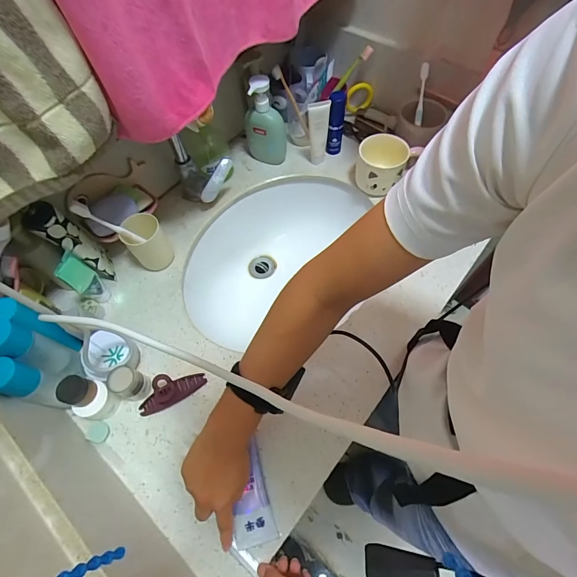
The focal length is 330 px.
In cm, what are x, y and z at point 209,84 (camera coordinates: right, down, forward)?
(-10.7, -27.8, 45.2)

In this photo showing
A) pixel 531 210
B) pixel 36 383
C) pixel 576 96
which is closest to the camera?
pixel 576 96

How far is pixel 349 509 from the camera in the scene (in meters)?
1.120

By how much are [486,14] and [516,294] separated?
63.8 centimetres

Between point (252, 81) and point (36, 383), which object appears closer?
point (36, 383)

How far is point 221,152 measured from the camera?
0.707m

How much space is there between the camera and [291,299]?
0.347 metres

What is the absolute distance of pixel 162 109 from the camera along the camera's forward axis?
16.33 inches

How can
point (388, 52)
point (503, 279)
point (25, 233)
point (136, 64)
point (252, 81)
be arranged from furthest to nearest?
point (388, 52) > point (252, 81) > point (25, 233) > point (136, 64) > point (503, 279)

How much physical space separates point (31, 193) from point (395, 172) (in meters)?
0.564

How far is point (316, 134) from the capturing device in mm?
666

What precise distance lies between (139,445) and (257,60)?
0.709m

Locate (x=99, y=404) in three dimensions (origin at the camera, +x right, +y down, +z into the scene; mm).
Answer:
(-275, 168, 481)

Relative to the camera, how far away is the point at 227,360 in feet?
1.772

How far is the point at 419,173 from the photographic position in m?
0.231

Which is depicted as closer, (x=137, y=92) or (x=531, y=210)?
(x=531, y=210)

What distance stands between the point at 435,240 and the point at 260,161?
58.6 cm

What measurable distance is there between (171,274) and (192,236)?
9.2 centimetres

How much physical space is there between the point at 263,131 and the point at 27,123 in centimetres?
41.9

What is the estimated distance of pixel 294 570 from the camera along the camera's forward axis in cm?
41.2

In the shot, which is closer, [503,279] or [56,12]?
[503,279]

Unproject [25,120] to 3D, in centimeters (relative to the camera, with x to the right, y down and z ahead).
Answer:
(-26.7, -17.0, 33.6)

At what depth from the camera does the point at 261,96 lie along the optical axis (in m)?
0.611
